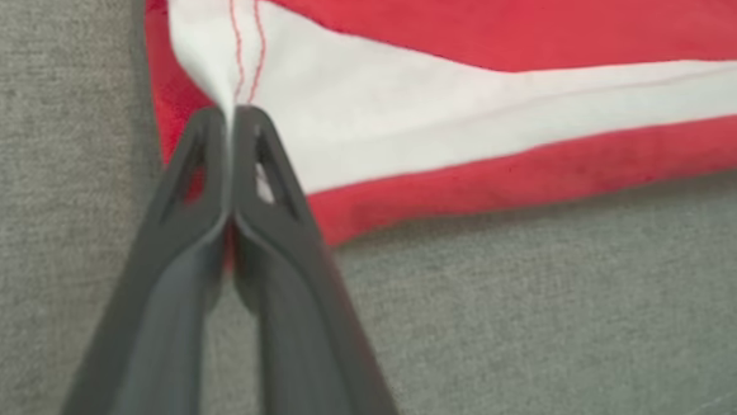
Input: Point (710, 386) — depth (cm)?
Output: 22.1 centimeters
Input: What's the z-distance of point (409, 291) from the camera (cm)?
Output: 15.5 centimeters
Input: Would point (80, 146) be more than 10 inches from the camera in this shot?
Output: No
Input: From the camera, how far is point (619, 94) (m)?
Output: 0.179 meters
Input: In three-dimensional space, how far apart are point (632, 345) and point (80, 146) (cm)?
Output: 16.0 centimeters
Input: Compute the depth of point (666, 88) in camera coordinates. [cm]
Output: 18.9 centimeters
